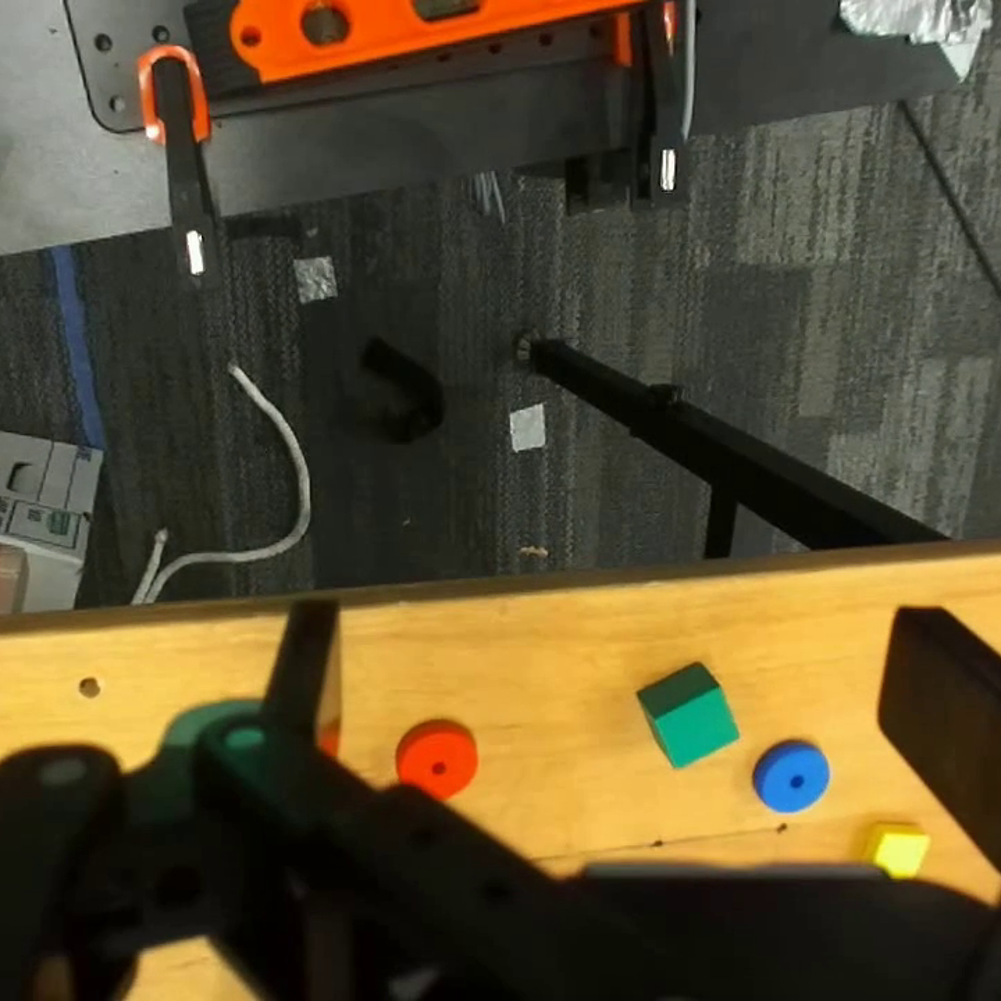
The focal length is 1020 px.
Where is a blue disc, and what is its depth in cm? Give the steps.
Location: (791, 776)
Edges: (756, 794), (826, 759)
Apparent size = √((826 − 756)² + (794 − 759)²) = 78 px
Actual size ≈ 3.8 cm
Distance from the camera = focal length × actual size ÷ apparent size = 1020 × 3.8 ÷ 78 = 49.7 cm
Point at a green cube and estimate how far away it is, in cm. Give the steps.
Location: (690, 716)
Edges: (670, 675), (708, 756)
Apparent size = √((708 − 670)² + (756 − 675)²) = 89 px
Actual size ≈ 4.0 cm
Distance from the camera = focal length × actual size ÷ apparent size = 1020 × 4.0 ÷ 89 = 45.8 cm
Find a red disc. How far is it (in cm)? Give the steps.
Location: (435, 757)
Edges: (400, 741), (475, 771)
Apparent size = √((475 − 400)² + (771 − 741)²) = 81 px
Actual size ≈ 3.7 cm
Distance from the camera = focal length × actual size ÷ apparent size = 1020 × 3.7 ÷ 81 = 46.6 cm
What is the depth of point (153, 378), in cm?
129.5
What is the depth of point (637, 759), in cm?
48.9
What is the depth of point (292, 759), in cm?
11.1
